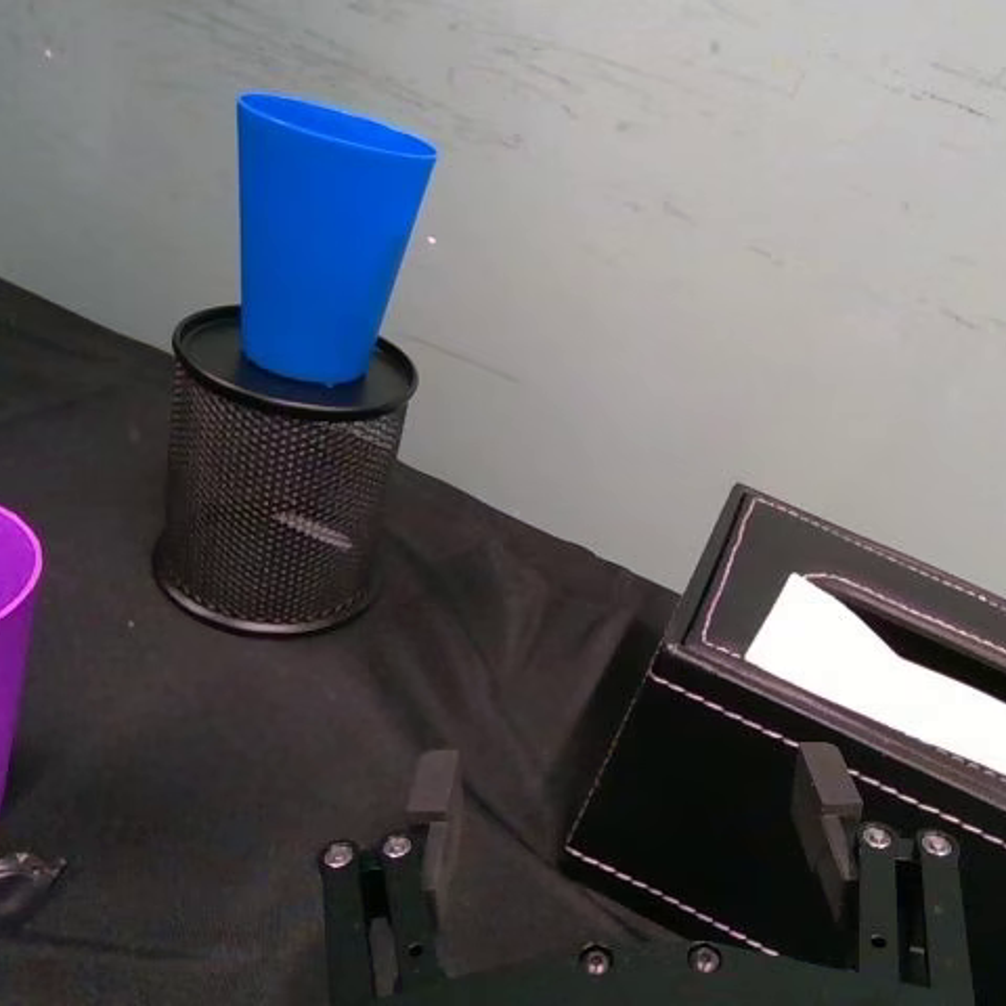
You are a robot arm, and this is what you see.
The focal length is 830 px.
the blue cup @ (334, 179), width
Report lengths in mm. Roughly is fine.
50 millimeters

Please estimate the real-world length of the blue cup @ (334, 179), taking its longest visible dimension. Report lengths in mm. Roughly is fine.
Roughly 94 millimeters at its longest.

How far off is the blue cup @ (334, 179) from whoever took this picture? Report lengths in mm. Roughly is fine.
Looks like 243 millimeters.

